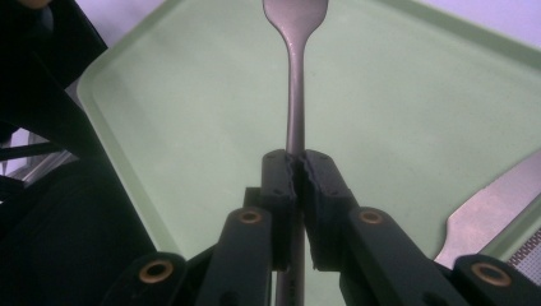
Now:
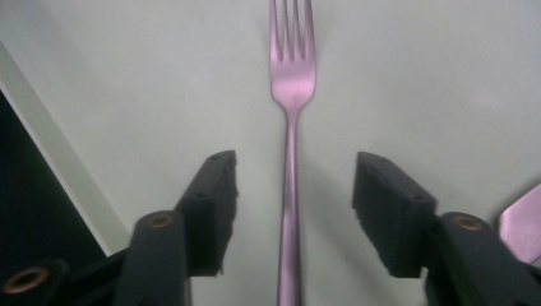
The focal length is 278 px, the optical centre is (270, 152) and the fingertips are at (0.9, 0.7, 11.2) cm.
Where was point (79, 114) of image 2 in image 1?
[151, 164]
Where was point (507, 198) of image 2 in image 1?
[452, 207]
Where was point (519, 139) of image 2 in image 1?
[458, 163]
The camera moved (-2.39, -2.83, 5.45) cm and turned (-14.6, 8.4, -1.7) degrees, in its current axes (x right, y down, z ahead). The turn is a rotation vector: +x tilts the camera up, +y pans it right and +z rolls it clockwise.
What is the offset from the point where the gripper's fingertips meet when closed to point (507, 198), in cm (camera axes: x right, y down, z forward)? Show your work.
Match in image 1: (452, 207)
Lens distortion: small
Without the rotation = (452, 207) rotated by (14.6, -8.4, 1.7) degrees = (395, 138)
Shift in x = 395 - 507 = -112 px
Pixels from centre = 395 - 270 = 125 px
Depth = (focal length × move right - pixels from centre × move ahead) / shift = (278 × (-2.39) - 125 × 5.45) / (-112) = (-664.42 - 681.25) / (-112) = -1345.67 / (-112) = 12.0 cm
Right of the camera = (x - centre x) × depth / focal length = (507 - 270) × 12.0 / 278 = 10.2 cm
Down from the camera = (y - centre y) × depth / focal length = (198 - 152) × 12.0 / 278 = 2.0 cm
Offset = (right, down, depth) - fingertips = (10.2, 2.0, 12.0) - (0.9, 0.7, 11.2) = (9.3, 1.3, 0.8) cm
Between the fingers? no
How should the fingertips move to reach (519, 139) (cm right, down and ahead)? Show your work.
Match in image 1: (458, 163)
Lens distortion: small
Without the rotation = (458, 163) rotated by (14.6, -8.4, 1.7) degrees = (407, 98)
Shift in x = 407 - 519 = -112 px
Pixels from centre = 407 - 270 = 137 px
Depth = (focal length × move right - pixels from centre × move ahead) / shift = (278 × (-2.39) - 137 × 5.45) / (-112) = (-664.42 - 746.65) / (-112) = -1411.07 / (-112) = 12.6 cm
Right of the camera = (x - centre x) × depth / focal length = (519 - 270) × 12.6 / 278 = 11.3 cm
Down from the camera = (y - centre y) × depth / focal length = (139 - 152) × 12.6 / 278 = -0.6 cm
Offset = (right, down, depth) - fingertips = (11.3, -0.6, 12.6) - (0.9, 0.7, 11.2) = (10.4, -1.3, 1.4) cm
Between the fingers? no
